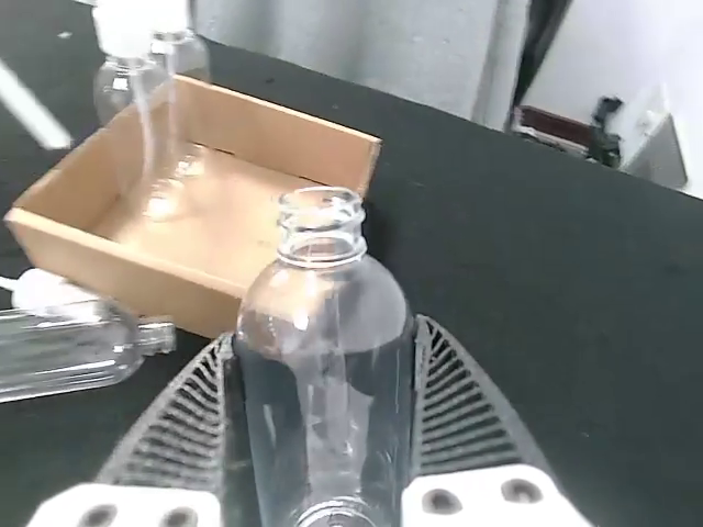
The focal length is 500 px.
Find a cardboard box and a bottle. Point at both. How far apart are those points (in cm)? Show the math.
Cardboard box: at (267, 153), depth ≈ 34.4 cm
Bottle: at (81, 345), depth ≈ 24.9 cm
Offset in the image plane ≈ 13.9 cm
Depth offset = 34.4 − 24.9 = 9.5 cm
Straight-line distance = √(offset in the image plane² + depth offset²) = √(13.9² + 9.5²) = 16.8 cm
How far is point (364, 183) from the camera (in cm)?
32.0
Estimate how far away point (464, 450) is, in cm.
8.7
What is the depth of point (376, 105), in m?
0.409
